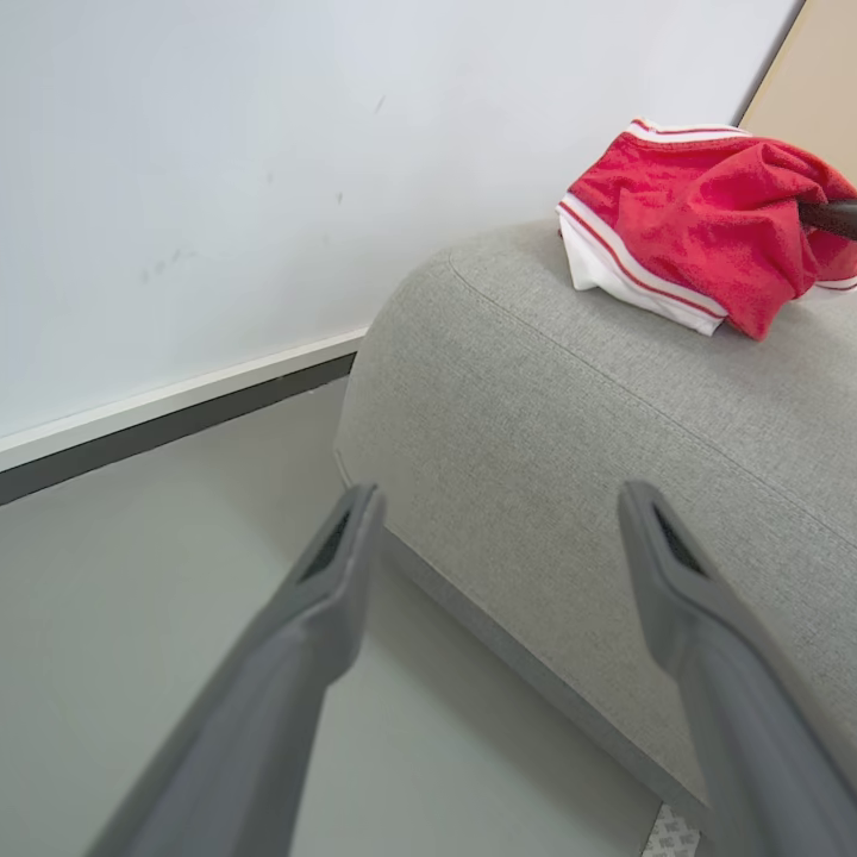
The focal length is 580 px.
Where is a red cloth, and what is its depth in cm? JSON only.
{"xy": [690, 188], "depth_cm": 36.8}
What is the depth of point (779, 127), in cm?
135.1
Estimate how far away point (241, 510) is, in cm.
59.9
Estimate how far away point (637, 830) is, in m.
0.489
